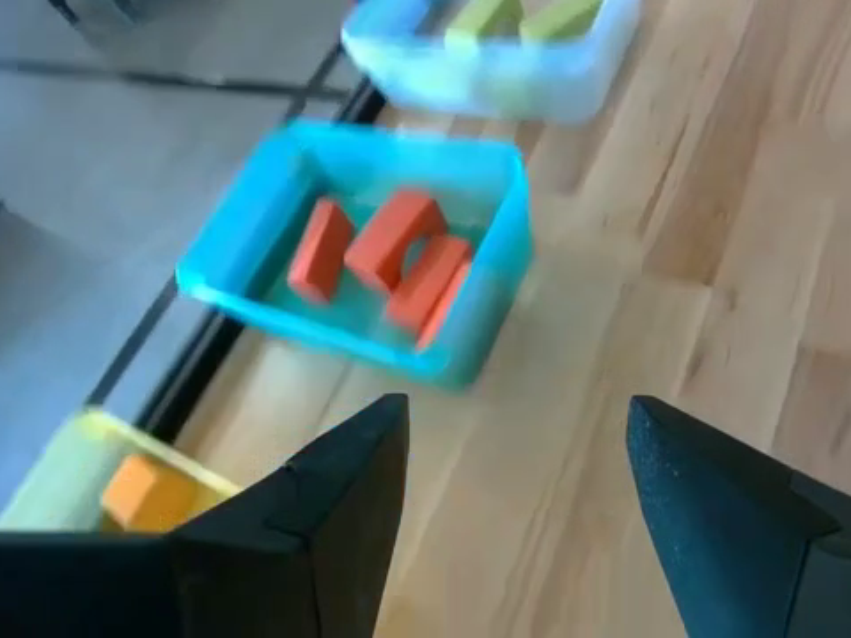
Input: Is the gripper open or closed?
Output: Open
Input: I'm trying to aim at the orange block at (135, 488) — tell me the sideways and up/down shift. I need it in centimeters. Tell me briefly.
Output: Roughly 19.6 cm left and 13.5 cm down.
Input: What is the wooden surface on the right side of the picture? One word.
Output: Table
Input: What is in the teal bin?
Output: Red blocks
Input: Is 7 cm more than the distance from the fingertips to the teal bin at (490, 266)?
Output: No
